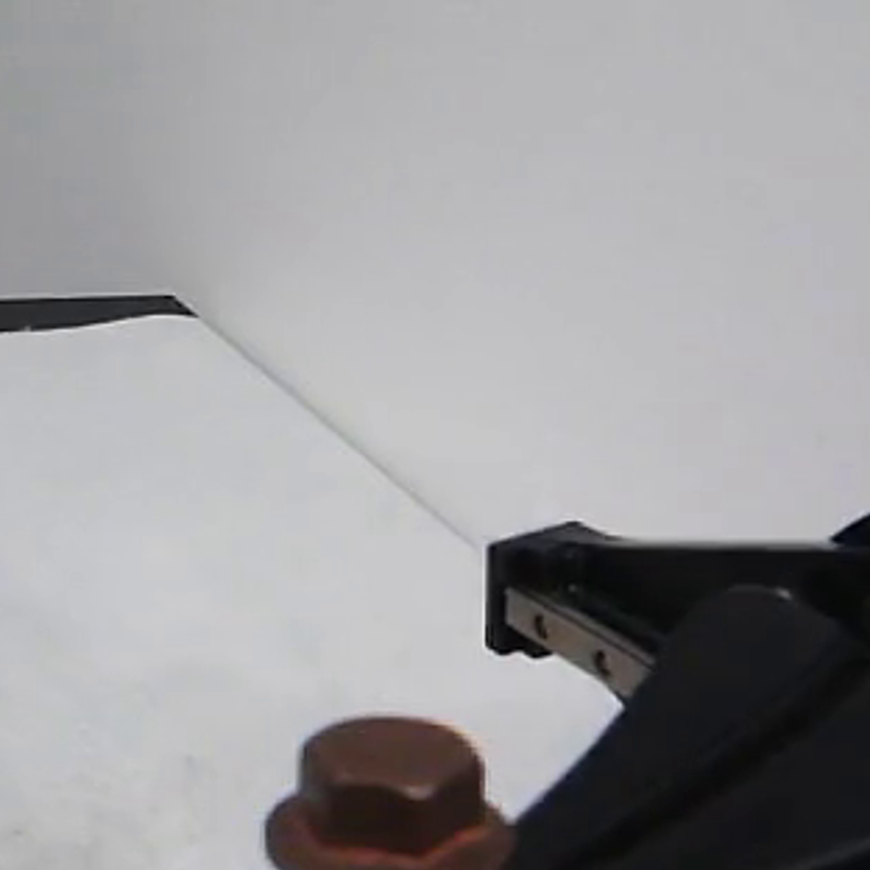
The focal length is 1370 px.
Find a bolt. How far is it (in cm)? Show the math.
Position in the image: (386, 815)
Endpoints: (280, 807), (489, 807)
Size in pixels = 489 - 280 = 209 px
Real size ~ 1.7 cm
Distance = focal length * real size / size in pixels = 1370 * 1.7 / 209 = 11.1 cm
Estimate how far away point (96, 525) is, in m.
0.68
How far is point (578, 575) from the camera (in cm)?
22.3
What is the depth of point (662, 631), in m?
0.21
